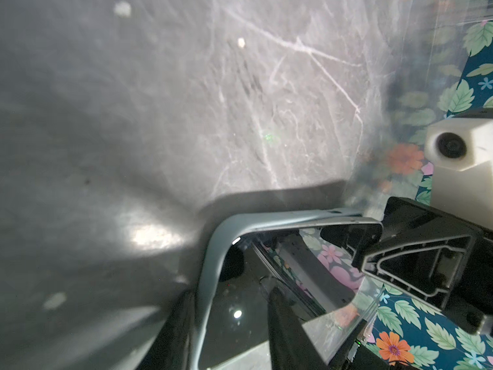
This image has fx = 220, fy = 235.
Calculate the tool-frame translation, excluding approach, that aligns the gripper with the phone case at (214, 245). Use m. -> Left: 0.01 m and up: 0.02 m.
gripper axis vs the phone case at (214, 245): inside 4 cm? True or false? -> True.
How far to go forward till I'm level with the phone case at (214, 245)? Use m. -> ~0.01 m.
